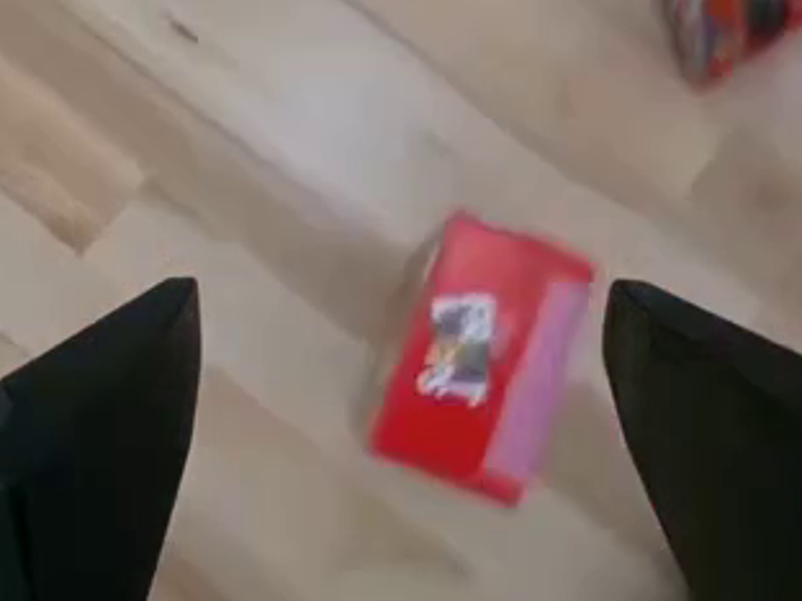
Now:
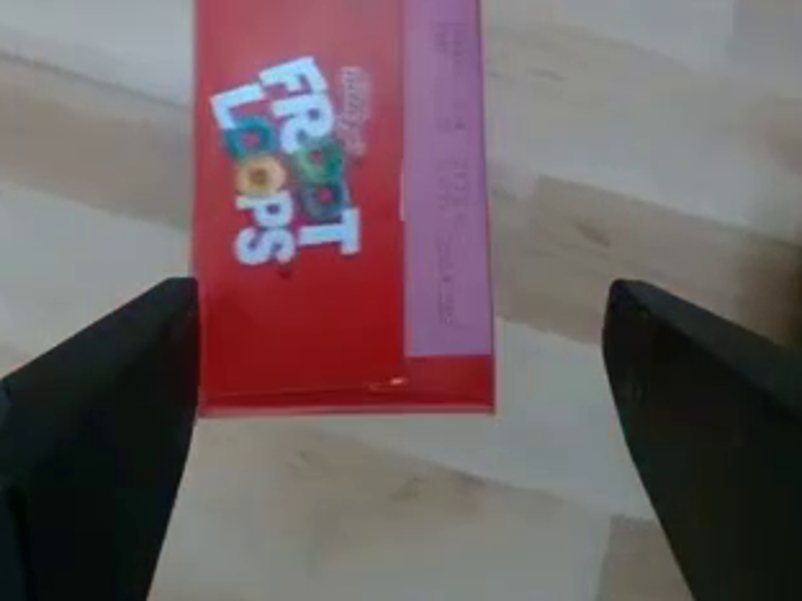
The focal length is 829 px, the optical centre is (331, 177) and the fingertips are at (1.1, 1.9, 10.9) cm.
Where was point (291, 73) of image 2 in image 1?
[478, 302]
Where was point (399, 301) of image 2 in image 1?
[495, 436]
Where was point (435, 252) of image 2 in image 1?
[516, 420]
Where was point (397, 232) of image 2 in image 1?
[500, 403]
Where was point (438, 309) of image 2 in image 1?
[506, 449]
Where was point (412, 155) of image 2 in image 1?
[526, 363]
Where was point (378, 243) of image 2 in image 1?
[489, 405]
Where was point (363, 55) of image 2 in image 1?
[517, 307]
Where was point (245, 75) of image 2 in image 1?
[454, 293]
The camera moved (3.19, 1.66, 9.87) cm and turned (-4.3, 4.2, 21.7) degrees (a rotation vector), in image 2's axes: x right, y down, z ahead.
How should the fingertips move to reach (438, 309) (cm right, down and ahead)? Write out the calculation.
Same point in image 1: (506, 449)
Lens distortion: small
With the camera's turn undone = (506, 449) rotated by (4.3, -4.2, -21.7) degrees = (515, 310)
Disparity in x = 515 - 438 = 77 px
Pixels from centre = 515 - 331 = 184 px
Depth = (focal length * move right - pixels from centre * move ahead) / disparity = (829 * 3.19 - 184 * 9.87) / 77 = (2644.51 - 1816.08) / 77 = 828.43 / 77 = 10.8 cm
Right of the camera = (x - centre x) * depth / focal length = (438 - 331) * 10.8 / 829 = 1.4 cm
Down from the camera = (y - centre y) * depth / focal length = (309 - 177) * 10.8 / 829 = 1.7 cm
Offset = (right, down, depth) - fingertips = (1.4, 1.7, 10.8) - (1.1, 1.9, 10.9) = (0.3, -0.2, -0.1) cm
Between the fingers? yes
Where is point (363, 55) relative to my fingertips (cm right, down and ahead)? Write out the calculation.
Same point in image 1: (517, 307)
Lens distortion: small
With the camera's turn undone = (517, 307) rotated by (4.3, -4.2, -21.7) degrees = (477, 179)
Disparity in y = 179 - 55 = 124 px
Pixels from centre = 179 - 177 = 2 px
Depth = (focal length * move down - pixels from centre * move ahead) / disparity = (829 * 1.66 - 2 * 9.87) / 124 = (1376.14 - 19.74) / 124 = 1356.4 / 124 = 10.9 cm
Right of the camera = (x - centre x) * depth / focal length = (363 - 331) * 10.9 / 829 = 0.4 cm
Down from the camera = (y - centre y) * depth / focal length = (55 - 177) * 10.9 / 829 = -1.6 cm
Offset = (right, down, depth) - fingertips = (0.4, -1.6, 10.9) - (1.1, 1.9, 10.9) = (-0.7, -3.5, 0.0) cm
Between the fingers? no
